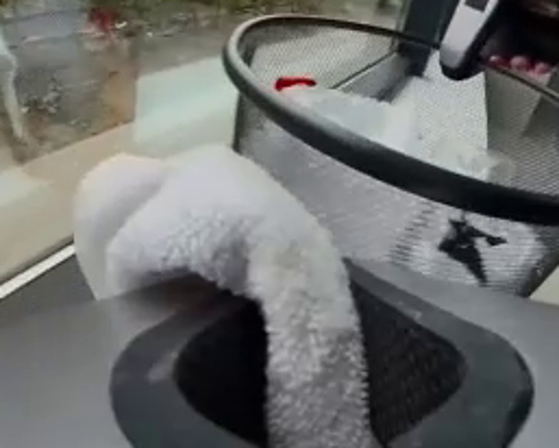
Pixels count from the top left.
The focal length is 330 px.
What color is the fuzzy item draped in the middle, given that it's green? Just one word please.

White

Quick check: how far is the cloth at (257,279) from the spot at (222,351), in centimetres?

They're about 2.1cm apart.

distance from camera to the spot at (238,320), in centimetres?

Roughly 9.1cm from the viewpoint.

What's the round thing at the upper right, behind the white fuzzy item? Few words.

A black mesh basket

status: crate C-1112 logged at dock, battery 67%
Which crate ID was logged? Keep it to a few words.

Crate C-1112

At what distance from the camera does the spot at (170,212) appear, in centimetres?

9.3cm.

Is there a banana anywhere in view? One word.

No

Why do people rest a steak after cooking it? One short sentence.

Resting lets the juices settle so the meat stays moist.

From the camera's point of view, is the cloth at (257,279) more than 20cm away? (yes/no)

No.

